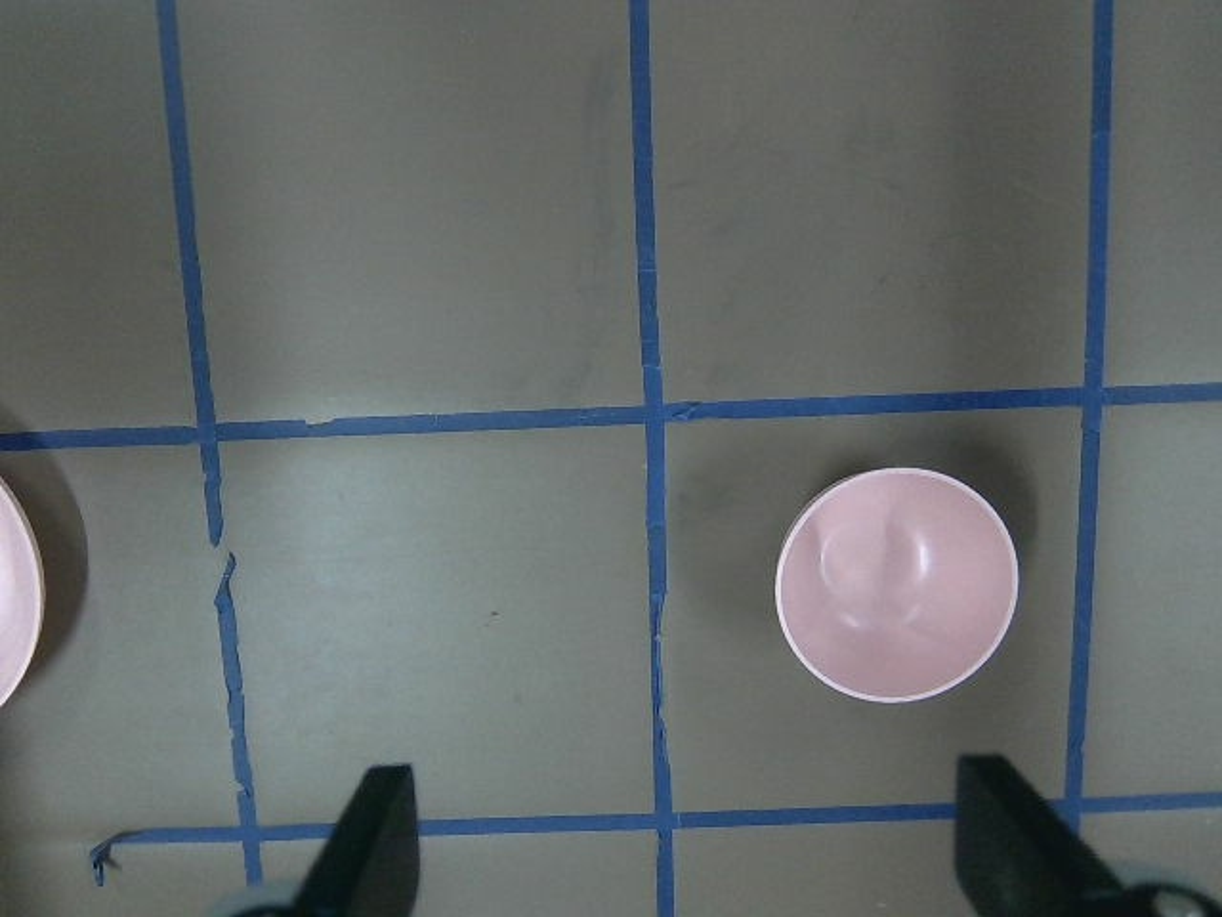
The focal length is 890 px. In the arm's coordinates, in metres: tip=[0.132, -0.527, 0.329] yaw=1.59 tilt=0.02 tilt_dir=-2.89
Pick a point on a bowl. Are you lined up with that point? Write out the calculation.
Bowl: pixel (898, 568)
Going straight down, the gripper lands at: (644, 515)
Error right in the image ≈ 0.137 m
Error up in the image ≈ -0.032 m
Image right, in the arm's axes = (cos(yaw), sin(yaw)) = (cos(1.59), sin(1.59)) = (-0.019, 1.000)
Image up, in the arm's axes = (-sin(yaw), cos(yaw)) = (-1.000, -0.019)
Move = error right × image right + error up × image up = 0.137 × (-0.019, 1.000) + (-0.032) × (-1.000, -0.019) = (0.029, 0.138) m
Goal = tip + move = (0.132, -0.527) + (0.029, 0.138) = (0.161, -0.389) m
Length of the move = √(0.029² + 0.138²) = 0.141 m
Lined up (within 0.02 m)? 0.141 ≥ 0.02, so no
